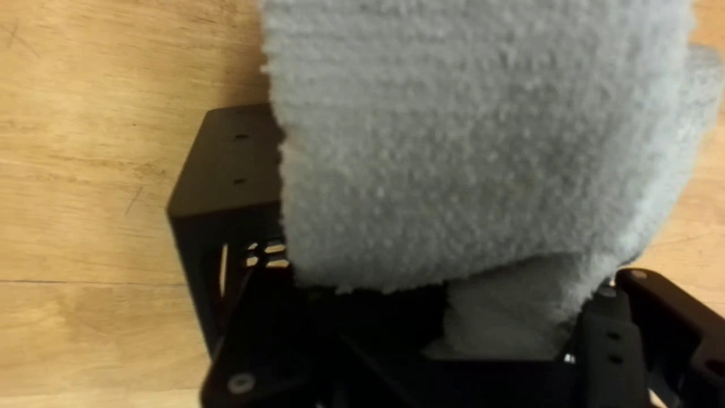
The z-distance from the camera to the spot at (x=85, y=172) is two hundred seventeen millimetres.
The depth at the spot at (x=54, y=124) is two hundred six millimetres.
Going straight from the spot at (x=470, y=334) to the spot at (x=1, y=272) covers two hundred fifty-five millimetres.
